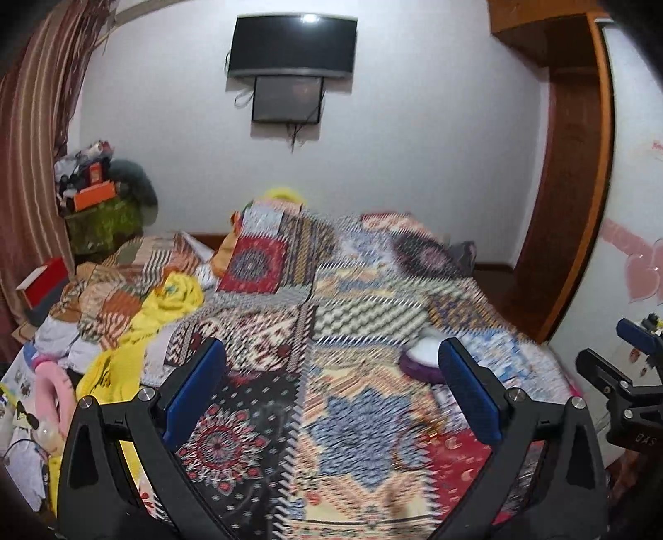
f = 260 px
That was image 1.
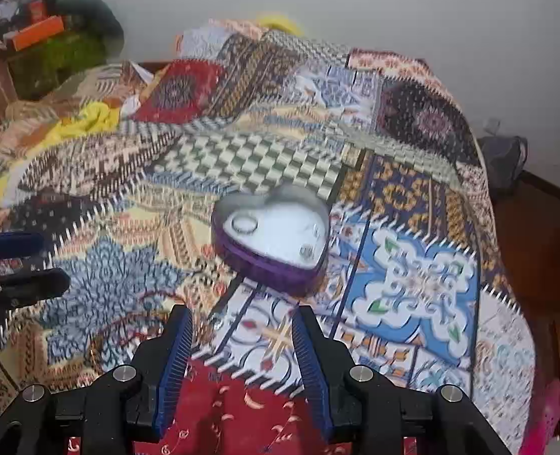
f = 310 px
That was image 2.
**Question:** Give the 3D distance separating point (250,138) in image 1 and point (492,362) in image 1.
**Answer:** 61.7 inches.

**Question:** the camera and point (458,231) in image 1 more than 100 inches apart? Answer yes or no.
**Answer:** No.

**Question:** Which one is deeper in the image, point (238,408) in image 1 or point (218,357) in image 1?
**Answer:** Point (238,408) in image 1.

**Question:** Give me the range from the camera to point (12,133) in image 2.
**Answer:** 26.3 inches.

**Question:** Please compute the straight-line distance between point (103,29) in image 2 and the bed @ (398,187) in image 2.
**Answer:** 70.1 inches.

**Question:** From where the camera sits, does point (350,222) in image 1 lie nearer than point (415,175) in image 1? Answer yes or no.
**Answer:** Yes.

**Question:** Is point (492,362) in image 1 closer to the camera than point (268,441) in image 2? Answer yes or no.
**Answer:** No.

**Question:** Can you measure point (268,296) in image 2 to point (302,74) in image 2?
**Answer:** 22.4 inches.

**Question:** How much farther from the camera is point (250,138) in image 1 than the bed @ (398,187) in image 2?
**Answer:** 38.9 inches.

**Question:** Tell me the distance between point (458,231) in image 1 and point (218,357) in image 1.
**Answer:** 80.4 inches.

